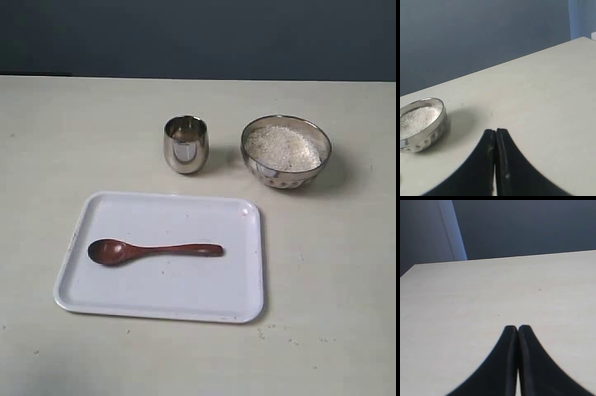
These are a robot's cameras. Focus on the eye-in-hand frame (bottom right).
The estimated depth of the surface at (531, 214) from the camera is 0.897m.
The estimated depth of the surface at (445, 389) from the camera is 0.353m.
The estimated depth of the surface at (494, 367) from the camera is 0.081m.
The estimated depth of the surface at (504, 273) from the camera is 0.628m.
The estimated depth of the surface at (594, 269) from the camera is 0.567m.
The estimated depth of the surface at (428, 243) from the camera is 1.030m.
